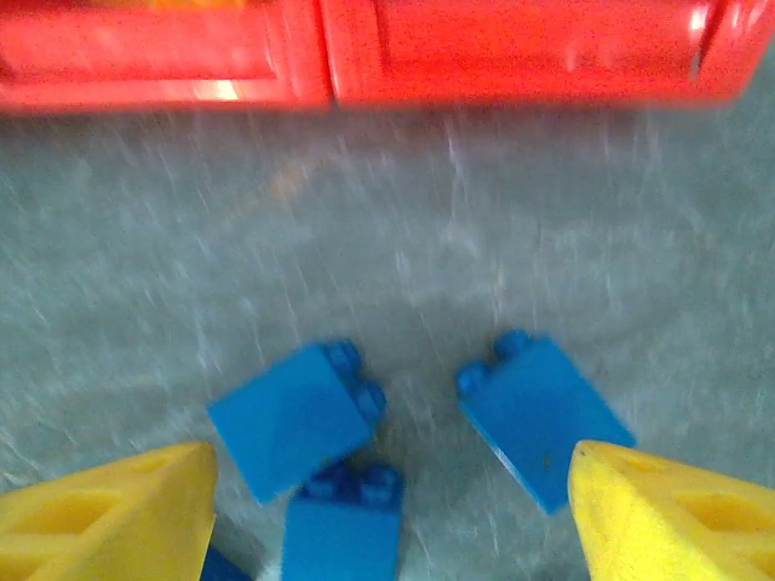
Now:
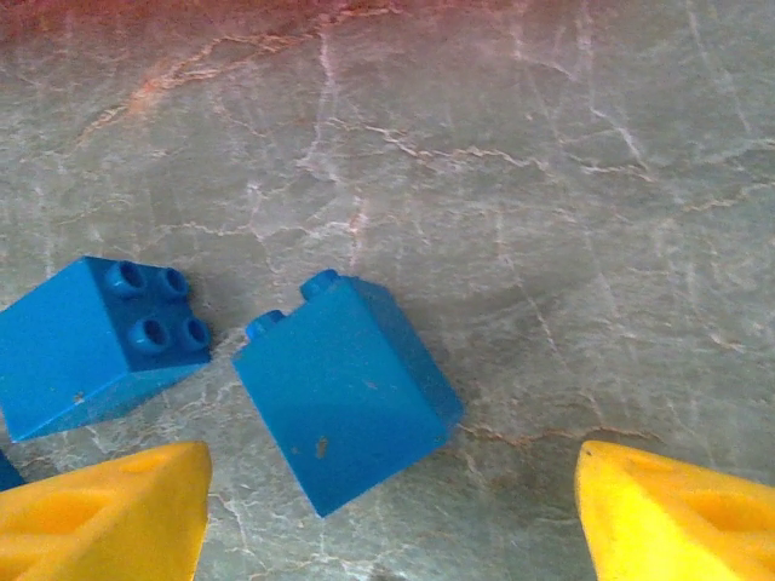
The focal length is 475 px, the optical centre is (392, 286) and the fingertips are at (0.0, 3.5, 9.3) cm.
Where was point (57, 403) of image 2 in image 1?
[295, 462]
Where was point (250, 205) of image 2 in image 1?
[399, 276]
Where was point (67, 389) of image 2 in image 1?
[303, 451]
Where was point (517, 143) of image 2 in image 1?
[614, 220]
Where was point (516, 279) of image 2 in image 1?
[624, 322]
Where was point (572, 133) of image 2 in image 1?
[652, 211]
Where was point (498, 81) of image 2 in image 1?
[594, 171]
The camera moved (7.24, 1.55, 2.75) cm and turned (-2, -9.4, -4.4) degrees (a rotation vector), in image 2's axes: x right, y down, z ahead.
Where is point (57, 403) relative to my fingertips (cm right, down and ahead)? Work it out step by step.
Match in image 1: (295, 462)
Lens distortion: small
Without the rotation = (295, 462) rotated by (2, 9.4, 4.4) degrees = (363, 435)
Parallax in x = 363 − 57 = 306 px
Pixels from centre = 363 − 392 = -29 px
Depth = (focal length × move right − pixels from centre × move ahead) / parallax = (475 × 7.24 − (-29) × 2.75) / 306 = (3439 − (-79.75)) / 306 = 3518.75 / 306 = 11.5 cm
Right of the camera = (x − centre x) × depth / focal length = (57 − 392) × 11.5 / 475 = -8.1 cm
Down from the camera = (y − centre y) × depth / focal length = (403 − 286) × 11.5 / 475 = 2.8 cm
From the fingertips = (right, down, depth) − fingertips = (-8.1, 2.8, 11.5) − (0.0, 3.5, 9.3) = (-8.1, -0.7, 2.2) cm
Would the fingertips close on that exact spot? no
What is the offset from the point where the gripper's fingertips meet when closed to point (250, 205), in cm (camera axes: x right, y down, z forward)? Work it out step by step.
Match in image 1: (399, 276)
Lens distortion: small
Without the rotation = (399, 276) rotated by (2, 9.4, 4.4) degrees = (479, 263)
Parallax in x = 479 − 250 = 229 px
Pixels from centre = 479 − 392 = 87 px
Depth = (focal length × move right − pixels from centre × move ahead) / parallax = (475 × 7.24 − 87 × 2.75) / 229 = (3439 − 239.25) / 229 = 3199.75 / 229 = 14.0 cm
Right of the camera = (x − centre x) × depth / focal length = (250 − 392) × 14.0 / 475 = -4.2 cm
Down from the camera = (y − centre y) × depth / focal length = (205 − 286) × 14.0 / 475 = -2.4 cm
From the fingertips = (right, down, depth) − fingertips = (-4.2, -2.4, 14.0) − (0.0, 3.5, 9.3) = (-4.2, -5.9, 4.7) cm
Would the fingertips close on that exact spot? no
